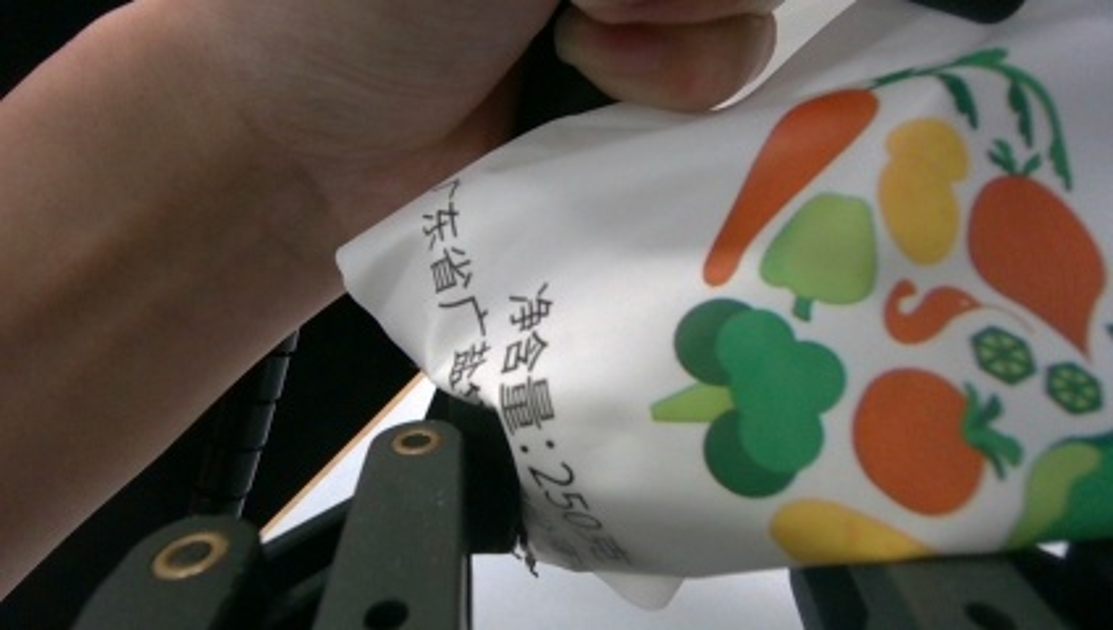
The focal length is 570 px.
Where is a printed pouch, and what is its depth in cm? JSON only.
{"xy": [841, 326], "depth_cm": 6.2}
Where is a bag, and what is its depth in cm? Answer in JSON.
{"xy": [788, 326], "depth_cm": 6.4}
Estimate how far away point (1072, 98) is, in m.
0.061
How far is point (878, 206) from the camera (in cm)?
6.2
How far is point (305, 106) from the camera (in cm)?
10.2
